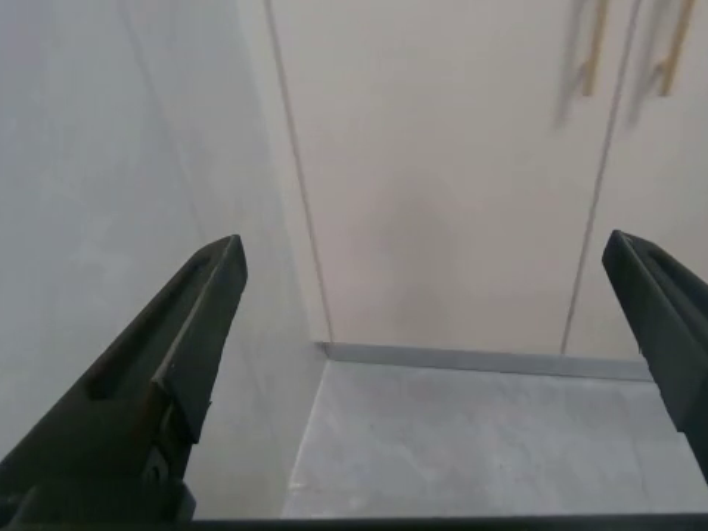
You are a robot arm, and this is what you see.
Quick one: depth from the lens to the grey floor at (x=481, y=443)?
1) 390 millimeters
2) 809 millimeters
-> 2)
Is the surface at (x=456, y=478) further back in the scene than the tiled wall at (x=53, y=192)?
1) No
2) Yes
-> 2)
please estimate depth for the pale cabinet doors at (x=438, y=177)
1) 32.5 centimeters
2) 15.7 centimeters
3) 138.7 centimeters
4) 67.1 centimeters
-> 4)
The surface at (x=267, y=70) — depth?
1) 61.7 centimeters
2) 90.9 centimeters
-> 1)
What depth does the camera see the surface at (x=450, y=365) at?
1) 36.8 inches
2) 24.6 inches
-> 1)
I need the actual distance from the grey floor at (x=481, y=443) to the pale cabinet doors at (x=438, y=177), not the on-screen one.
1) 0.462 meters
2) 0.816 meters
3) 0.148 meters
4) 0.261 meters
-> 1)
